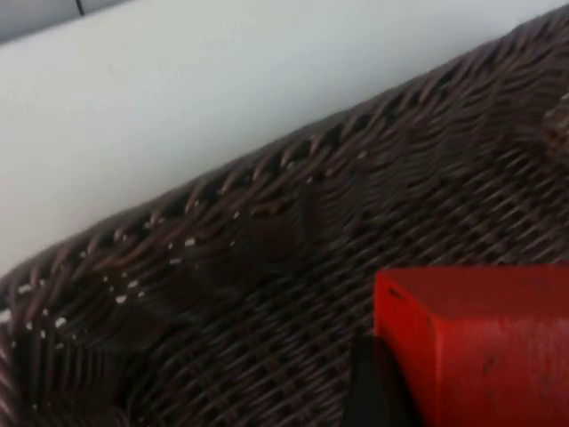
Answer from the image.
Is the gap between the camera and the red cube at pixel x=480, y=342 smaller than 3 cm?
no
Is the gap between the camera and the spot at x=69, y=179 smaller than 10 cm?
no
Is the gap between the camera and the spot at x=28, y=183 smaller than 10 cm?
no
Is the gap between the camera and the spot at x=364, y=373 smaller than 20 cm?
yes
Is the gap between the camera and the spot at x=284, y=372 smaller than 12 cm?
no
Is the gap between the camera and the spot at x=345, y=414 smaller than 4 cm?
no
